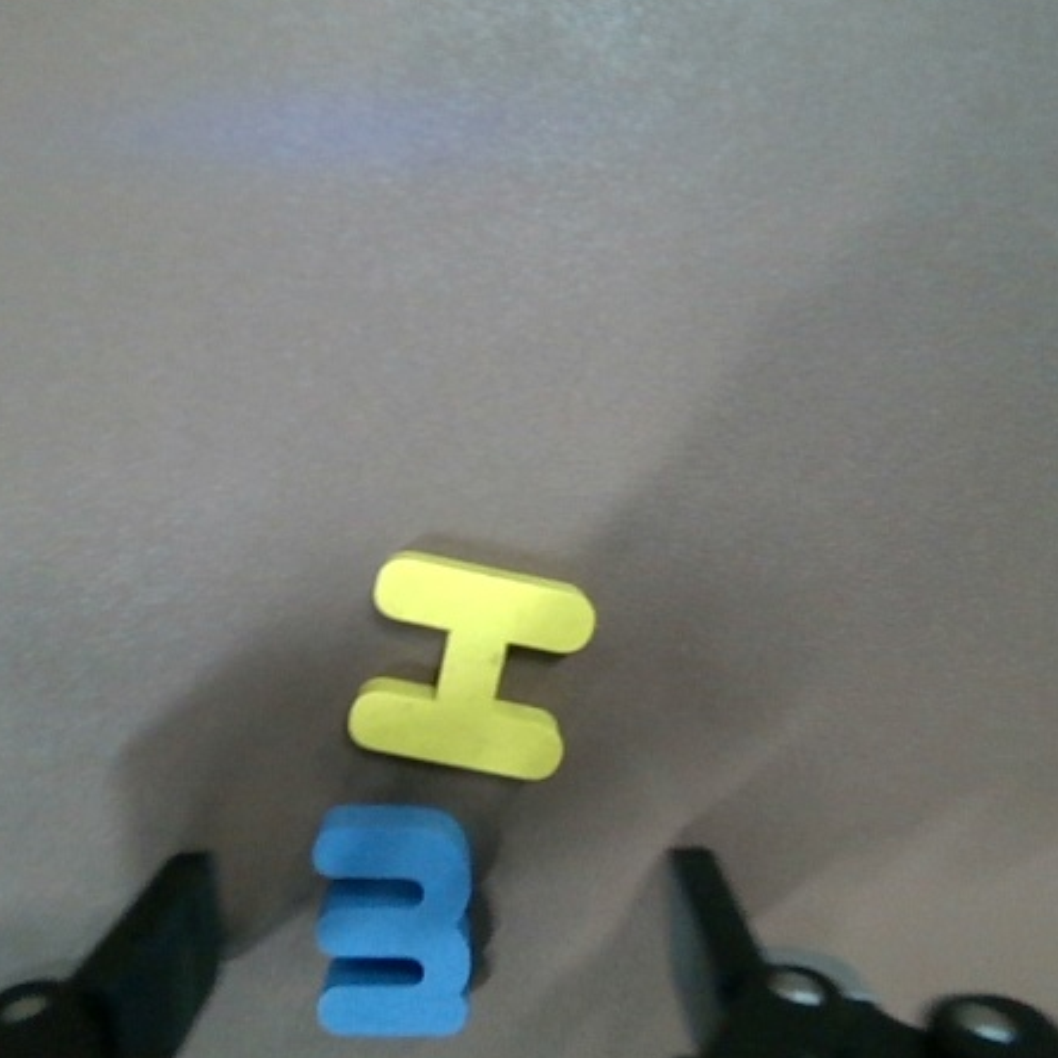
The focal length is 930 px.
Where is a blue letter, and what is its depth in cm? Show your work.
Position in the image: (399, 928)
Opposite edges: (318, 922), (470, 922)
Apparent size = 470 − 318 = 152 px
Actual size ≈ 2.4 cm
Distance = focal length × actual size / apparent size = 930 × 2.4 / 152 = 14.7 cm
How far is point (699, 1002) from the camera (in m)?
0.128
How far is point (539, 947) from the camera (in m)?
0.153
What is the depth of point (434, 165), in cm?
12.8
